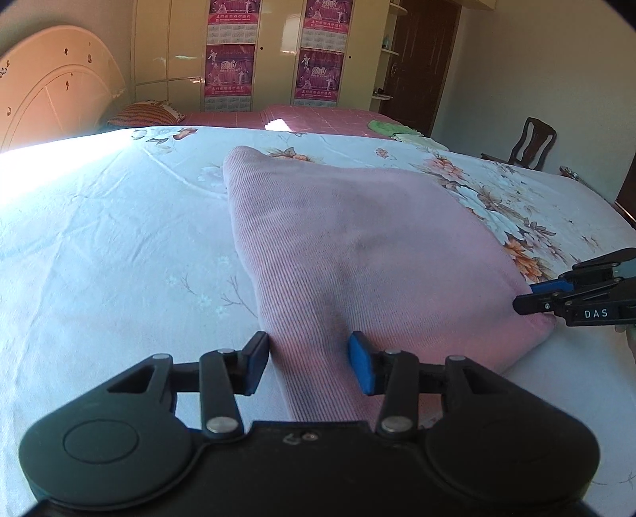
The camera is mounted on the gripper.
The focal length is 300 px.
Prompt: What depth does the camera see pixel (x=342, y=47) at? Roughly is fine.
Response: 196 cm

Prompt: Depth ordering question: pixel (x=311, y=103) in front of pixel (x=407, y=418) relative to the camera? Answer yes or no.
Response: no

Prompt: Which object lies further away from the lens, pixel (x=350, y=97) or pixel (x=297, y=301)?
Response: pixel (x=350, y=97)

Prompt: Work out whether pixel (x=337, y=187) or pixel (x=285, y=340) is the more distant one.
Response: pixel (x=337, y=187)

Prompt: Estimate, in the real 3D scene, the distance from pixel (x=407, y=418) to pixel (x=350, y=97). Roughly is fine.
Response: 277 cm

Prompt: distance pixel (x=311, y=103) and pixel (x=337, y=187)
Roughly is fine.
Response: 243 cm

